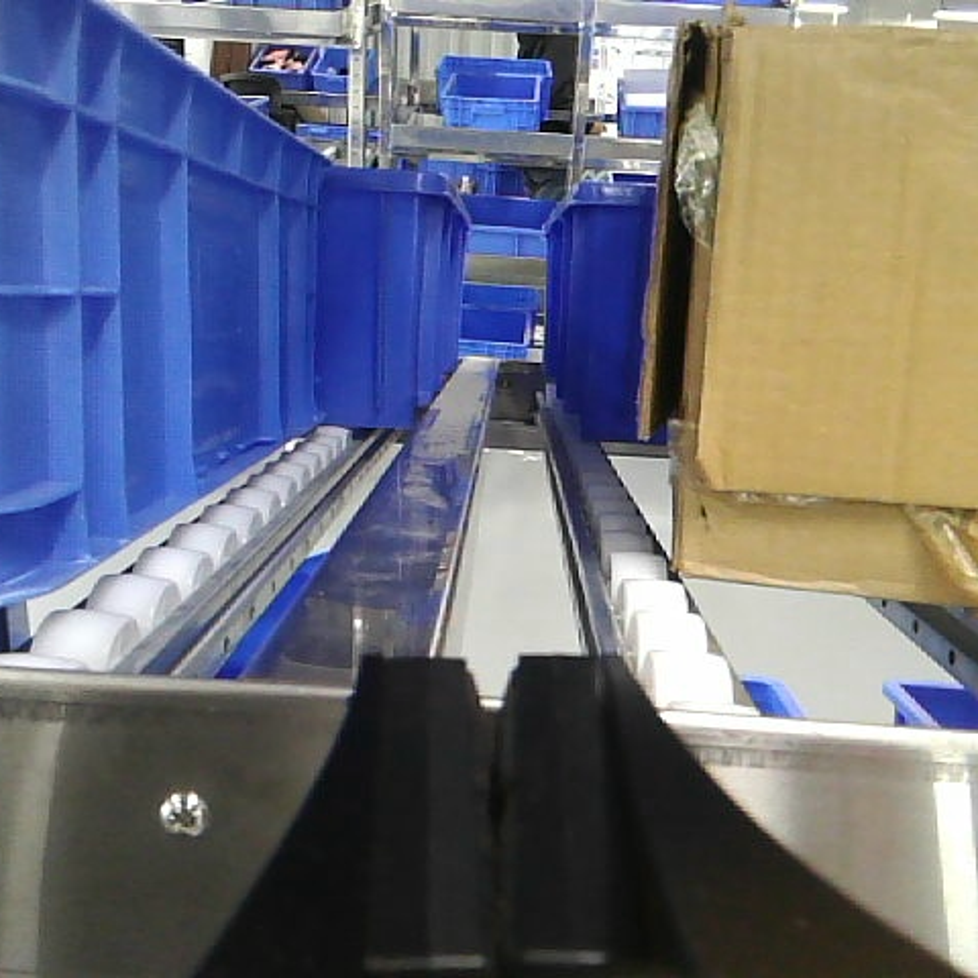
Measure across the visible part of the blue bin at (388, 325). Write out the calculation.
Real size ≈ 16.7 cm
Opposite edges: (384, 426), (396, 171)
Apparent size = √((396 − 384)² + (426 − 171)²) = 255 px
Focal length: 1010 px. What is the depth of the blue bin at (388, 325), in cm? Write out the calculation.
Distance from the camera = focal length × real size / apparent size = 1010 × 16.7 / 255 = 66.1 cm
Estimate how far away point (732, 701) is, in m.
0.286
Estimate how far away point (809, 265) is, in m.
0.342
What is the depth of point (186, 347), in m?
0.371
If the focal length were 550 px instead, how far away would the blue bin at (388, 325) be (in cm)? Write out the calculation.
Distance from the camera = focal length × real size / apparent size = 550 × 16.7 / 255 = 36.0 cm
